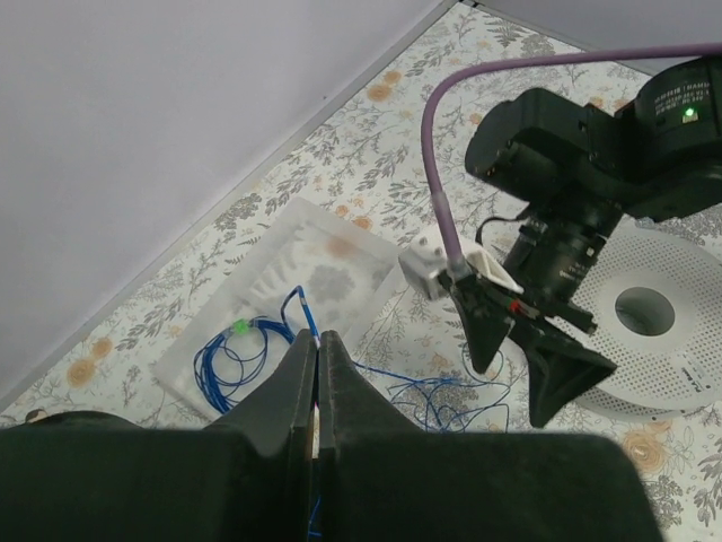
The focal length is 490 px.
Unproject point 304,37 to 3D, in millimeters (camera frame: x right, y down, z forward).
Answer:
(-83, -334, 691)

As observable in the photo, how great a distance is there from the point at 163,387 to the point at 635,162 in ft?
1.809

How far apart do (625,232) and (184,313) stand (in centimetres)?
54.9

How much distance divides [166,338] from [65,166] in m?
0.245

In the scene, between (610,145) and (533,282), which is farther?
(533,282)

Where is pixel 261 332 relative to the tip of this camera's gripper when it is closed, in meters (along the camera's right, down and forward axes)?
(-0.115, 0.058, 0.462)

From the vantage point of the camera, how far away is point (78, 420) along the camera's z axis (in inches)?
18.63

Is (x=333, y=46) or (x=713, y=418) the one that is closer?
(x=713, y=418)

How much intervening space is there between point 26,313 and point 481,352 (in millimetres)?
540

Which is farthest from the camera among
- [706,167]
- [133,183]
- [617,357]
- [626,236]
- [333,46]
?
[333,46]

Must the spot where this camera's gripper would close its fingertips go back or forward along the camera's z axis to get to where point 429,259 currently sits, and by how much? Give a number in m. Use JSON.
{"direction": "forward", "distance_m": 0.185}

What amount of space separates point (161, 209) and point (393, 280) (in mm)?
333

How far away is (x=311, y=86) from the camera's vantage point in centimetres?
75.8

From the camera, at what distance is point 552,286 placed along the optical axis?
1.189 ft

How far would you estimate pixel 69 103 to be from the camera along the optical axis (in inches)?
18.88

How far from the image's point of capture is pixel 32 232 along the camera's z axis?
521mm

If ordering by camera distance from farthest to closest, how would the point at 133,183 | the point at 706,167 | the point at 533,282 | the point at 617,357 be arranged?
the point at 133,183 → the point at 617,357 → the point at 533,282 → the point at 706,167

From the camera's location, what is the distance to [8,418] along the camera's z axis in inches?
23.45

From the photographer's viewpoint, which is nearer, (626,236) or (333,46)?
(626,236)

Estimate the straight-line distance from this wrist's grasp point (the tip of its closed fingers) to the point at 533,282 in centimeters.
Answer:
25.8

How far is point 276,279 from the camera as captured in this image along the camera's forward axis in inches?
25.69

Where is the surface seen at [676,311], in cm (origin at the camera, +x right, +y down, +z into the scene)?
(31.8, 4.1, 51.2)

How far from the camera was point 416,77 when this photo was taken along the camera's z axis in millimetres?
805

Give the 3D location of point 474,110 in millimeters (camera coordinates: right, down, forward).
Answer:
(171, -246, 757)

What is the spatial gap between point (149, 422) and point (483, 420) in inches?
15.59

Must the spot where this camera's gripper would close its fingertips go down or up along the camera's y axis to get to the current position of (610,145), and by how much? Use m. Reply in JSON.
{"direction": "up", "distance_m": 0.103}

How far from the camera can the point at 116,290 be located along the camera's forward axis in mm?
666
